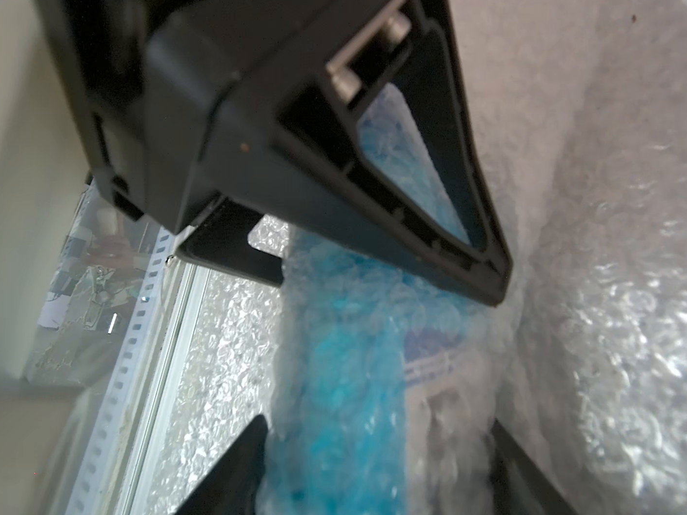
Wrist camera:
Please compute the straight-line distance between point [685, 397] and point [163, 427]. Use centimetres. 26.3 cm.
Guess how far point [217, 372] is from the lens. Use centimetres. 20.8 cm.
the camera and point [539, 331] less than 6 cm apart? No.
